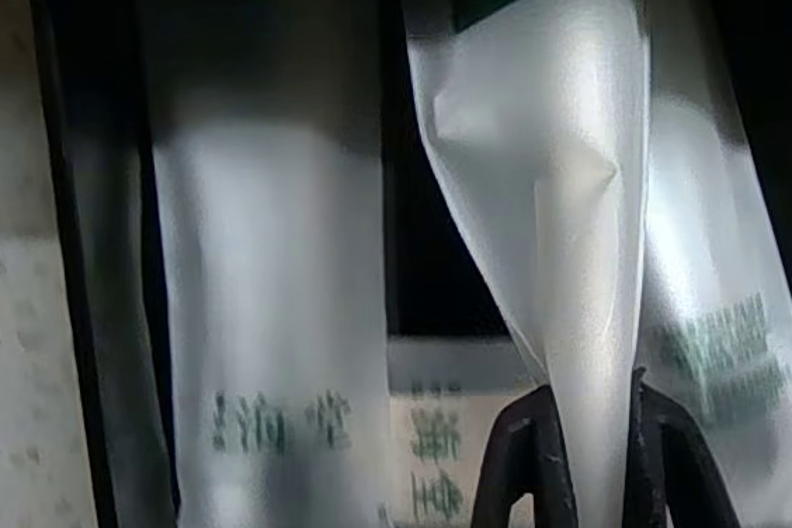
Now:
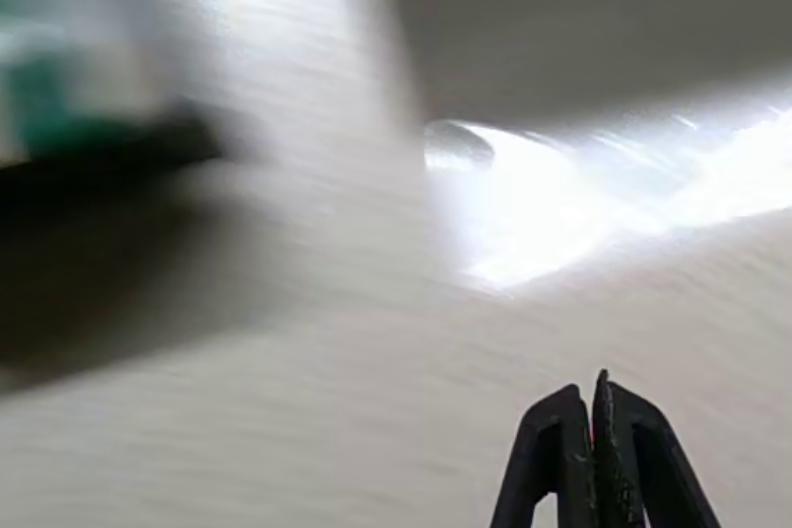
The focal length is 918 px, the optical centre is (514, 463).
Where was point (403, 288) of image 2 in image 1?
out of view
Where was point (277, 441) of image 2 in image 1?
out of view
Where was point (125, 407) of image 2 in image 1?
out of view
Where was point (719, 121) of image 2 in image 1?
out of view
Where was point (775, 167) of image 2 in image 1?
out of view
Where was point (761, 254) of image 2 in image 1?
out of view
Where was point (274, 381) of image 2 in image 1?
out of view
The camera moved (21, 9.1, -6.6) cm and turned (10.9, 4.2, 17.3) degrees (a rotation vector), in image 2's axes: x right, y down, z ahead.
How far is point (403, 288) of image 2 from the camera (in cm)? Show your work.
In image 1: out of view, so can't triangulate
Depth ≈ 27.3 cm
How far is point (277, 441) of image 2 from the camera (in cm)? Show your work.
In image 1: out of view, so can't triangulate
Depth ≈ 26.9 cm
